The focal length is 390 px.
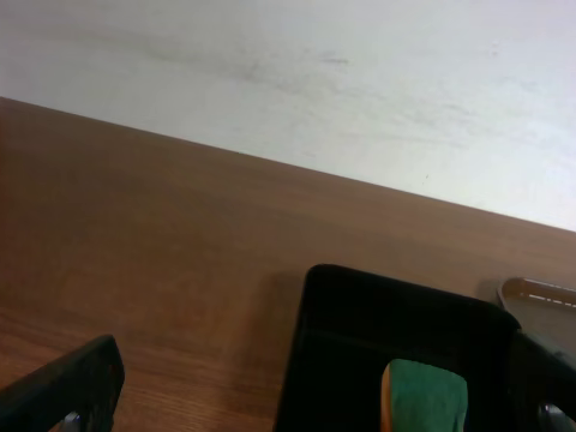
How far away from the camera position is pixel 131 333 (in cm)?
30.2

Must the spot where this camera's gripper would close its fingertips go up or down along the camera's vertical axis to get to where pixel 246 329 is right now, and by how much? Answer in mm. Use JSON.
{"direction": "down", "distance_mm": 59}

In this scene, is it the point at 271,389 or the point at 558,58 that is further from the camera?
the point at 558,58

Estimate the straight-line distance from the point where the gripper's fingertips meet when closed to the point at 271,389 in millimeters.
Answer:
204

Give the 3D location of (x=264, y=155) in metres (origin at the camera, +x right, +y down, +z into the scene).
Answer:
(-0.037, -0.099, 0.641)

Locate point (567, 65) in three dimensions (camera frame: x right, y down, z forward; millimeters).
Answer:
(382, -207, 501)

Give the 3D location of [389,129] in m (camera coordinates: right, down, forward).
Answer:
(0.155, -0.132, 0.584)

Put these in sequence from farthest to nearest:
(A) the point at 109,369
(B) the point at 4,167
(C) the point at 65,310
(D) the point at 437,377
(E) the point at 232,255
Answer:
(B) the point at 4,167 → (E) the point at 232,255 → (C) the point at 65,310 → (D) the point at 437,377 → (A) the point at 109,369

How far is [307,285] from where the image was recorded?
321 millimetres

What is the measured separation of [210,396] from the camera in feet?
0.873

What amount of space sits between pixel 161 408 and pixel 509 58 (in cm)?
57.4

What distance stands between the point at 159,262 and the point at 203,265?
0.134 ft

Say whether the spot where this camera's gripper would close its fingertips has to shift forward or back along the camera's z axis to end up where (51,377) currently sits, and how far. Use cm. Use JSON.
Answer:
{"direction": "back", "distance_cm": 1.9}

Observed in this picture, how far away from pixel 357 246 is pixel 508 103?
0.318 m

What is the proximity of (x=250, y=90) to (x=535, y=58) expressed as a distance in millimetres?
406

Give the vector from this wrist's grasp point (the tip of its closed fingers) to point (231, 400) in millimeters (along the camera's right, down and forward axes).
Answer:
(-44, 91, 171)

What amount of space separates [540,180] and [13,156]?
738 mm

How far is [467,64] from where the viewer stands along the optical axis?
1.716ft

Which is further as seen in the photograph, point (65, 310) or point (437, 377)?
point (65, 310)

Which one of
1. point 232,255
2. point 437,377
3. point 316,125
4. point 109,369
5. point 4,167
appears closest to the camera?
point 109,369

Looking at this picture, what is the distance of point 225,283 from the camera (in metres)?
0.365

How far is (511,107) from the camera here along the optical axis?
538 millimetres

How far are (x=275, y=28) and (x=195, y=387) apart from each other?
472 millimetres

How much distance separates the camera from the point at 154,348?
0.292 metres

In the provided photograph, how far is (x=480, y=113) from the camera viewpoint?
1.804 ft

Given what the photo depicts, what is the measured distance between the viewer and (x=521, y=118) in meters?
0.542
